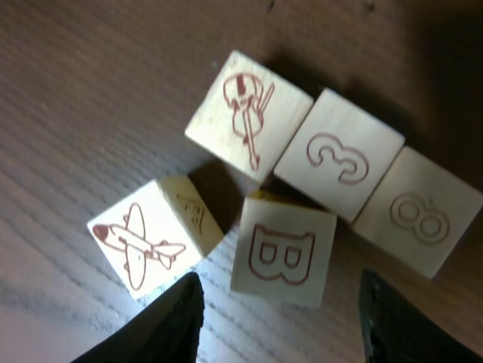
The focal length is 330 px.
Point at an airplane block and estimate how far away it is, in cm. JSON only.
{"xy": [155, 233], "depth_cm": 10.4}
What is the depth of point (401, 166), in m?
0.099
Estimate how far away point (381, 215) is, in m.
0.100
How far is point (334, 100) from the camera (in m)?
0.099
